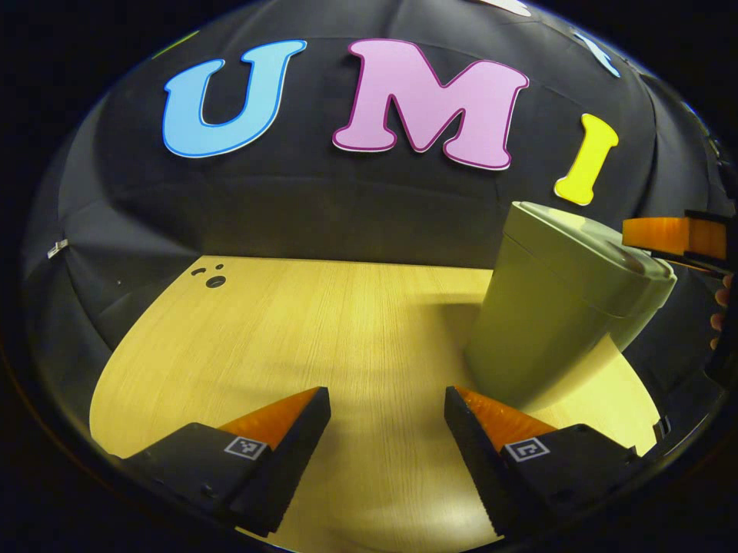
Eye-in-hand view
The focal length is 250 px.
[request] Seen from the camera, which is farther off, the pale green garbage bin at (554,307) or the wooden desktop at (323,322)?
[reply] The wooden desktop.
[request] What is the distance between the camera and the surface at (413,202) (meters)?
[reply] Around 0.496 metres.
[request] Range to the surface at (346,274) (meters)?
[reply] Around 0.620 metres.
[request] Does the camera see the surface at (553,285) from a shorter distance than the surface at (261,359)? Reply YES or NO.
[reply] YES.
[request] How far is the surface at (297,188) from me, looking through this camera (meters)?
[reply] Around 0.469 metres.
